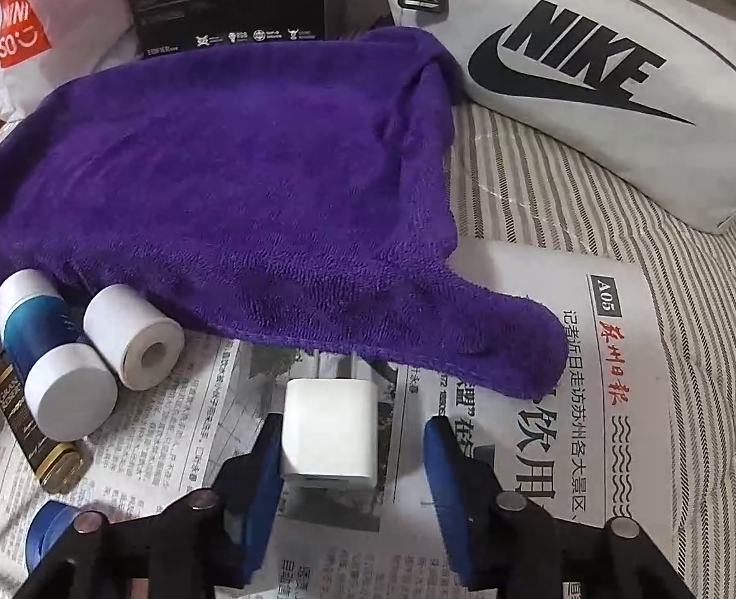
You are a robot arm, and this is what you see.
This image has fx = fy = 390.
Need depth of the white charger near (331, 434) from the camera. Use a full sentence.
The white charger near (331, 434) is at a depth of 0.10 meters.
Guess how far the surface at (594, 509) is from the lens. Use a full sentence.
In this image, the depth of the surface at (594, 509) is roughly 0.11 meters.
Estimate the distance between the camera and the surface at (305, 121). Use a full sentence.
The estimated depth of the surface at (305, 121) from the camera is 0.22 meters.
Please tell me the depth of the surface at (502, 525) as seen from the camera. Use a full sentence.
The surface at (502, 525) appears at a camera distance of 0.07 meters.
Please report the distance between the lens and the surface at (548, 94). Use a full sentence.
The estimated depth of the surface at (548, 94) from the camera is 0.21 meters.
